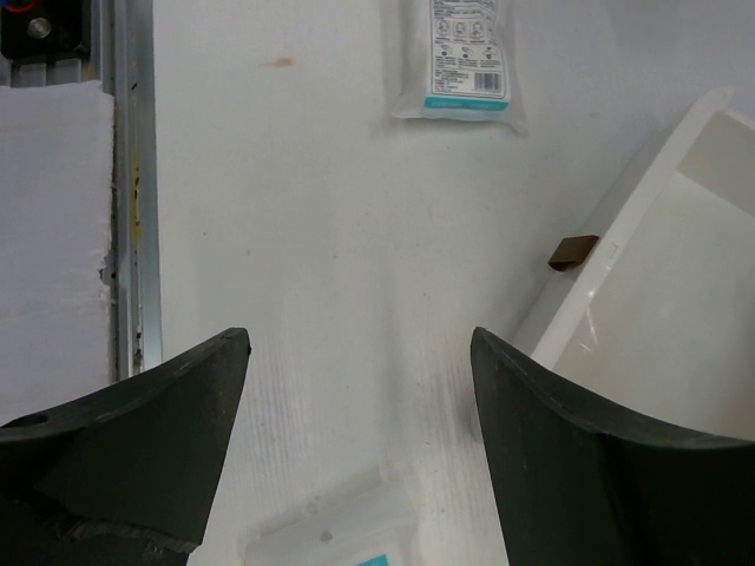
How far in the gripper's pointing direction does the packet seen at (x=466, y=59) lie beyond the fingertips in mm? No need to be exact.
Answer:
250 mm
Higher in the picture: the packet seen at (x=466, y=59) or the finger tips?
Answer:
the packet seen at (x=466, y=59)
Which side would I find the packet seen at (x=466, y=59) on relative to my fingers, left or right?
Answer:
right
